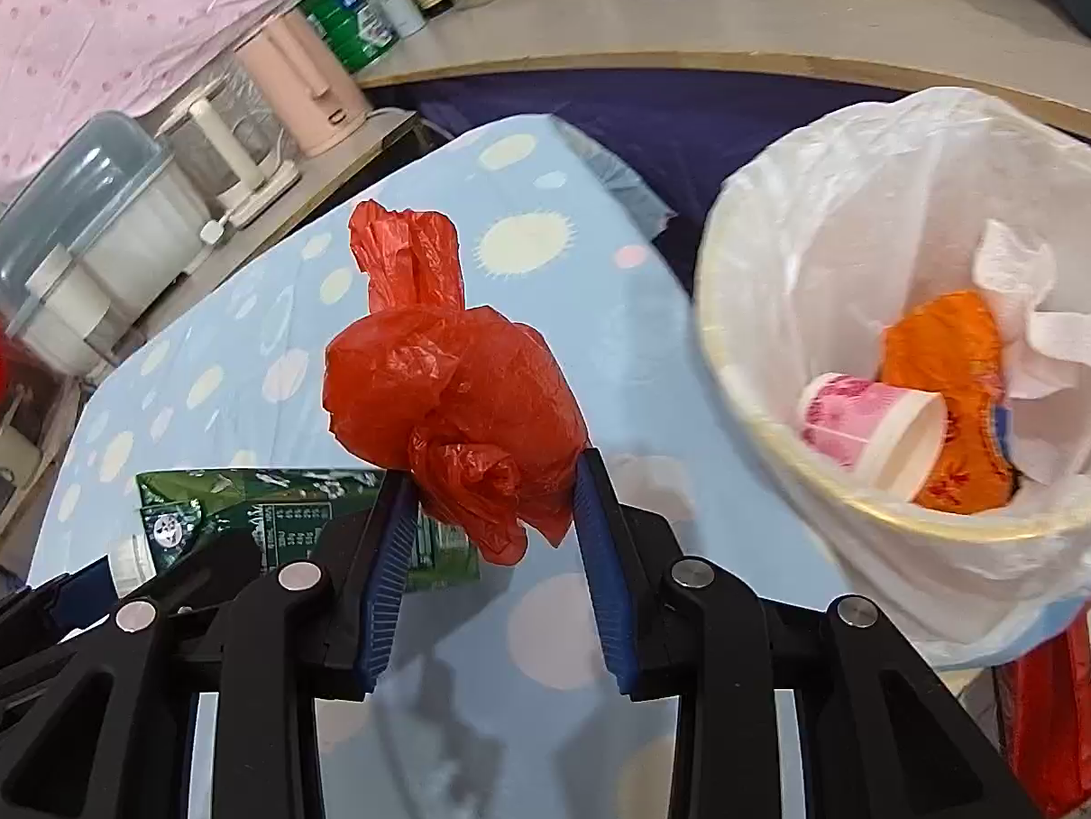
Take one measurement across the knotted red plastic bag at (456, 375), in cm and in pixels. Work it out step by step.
Actual size: about 4.5 cm
Endpoints: (355, 456), (522, 323)
Size in pixels = sqrt((522 - 355)^2 + (456 - 323)^2) = 213 px
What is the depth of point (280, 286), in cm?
47.9
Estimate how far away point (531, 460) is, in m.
0.109
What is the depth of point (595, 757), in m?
0.149
